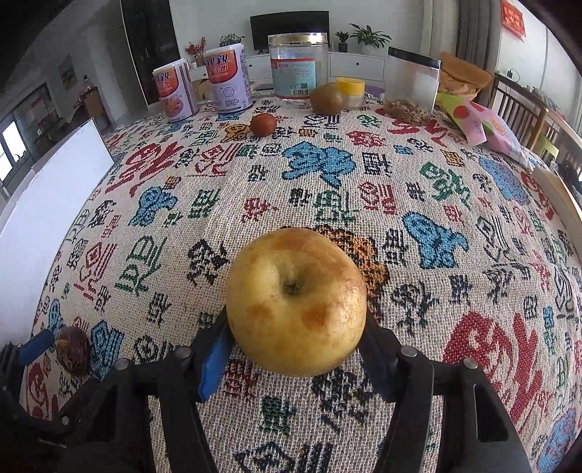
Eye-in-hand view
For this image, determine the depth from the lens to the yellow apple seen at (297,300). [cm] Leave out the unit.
7.9
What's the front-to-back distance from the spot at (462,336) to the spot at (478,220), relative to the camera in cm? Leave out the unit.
4.9
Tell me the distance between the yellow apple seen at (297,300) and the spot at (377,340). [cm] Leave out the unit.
3.7
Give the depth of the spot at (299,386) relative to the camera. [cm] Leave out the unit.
10.2
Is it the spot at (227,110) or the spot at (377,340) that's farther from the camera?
spot at (227,110)
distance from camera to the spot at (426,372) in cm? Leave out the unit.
6.0
